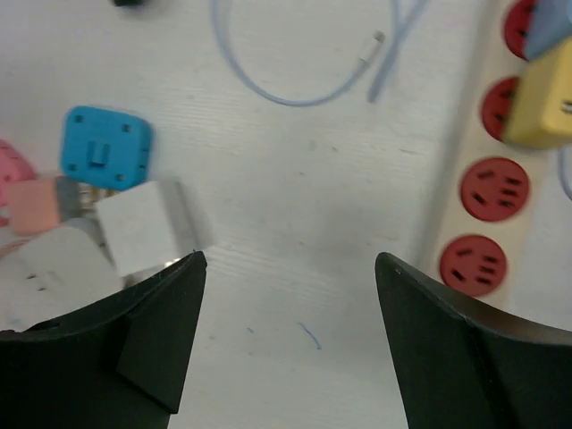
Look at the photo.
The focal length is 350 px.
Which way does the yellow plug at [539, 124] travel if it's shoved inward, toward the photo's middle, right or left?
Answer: left
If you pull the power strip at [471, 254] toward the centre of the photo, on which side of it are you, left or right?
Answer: left
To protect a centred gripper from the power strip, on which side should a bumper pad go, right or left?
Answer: right
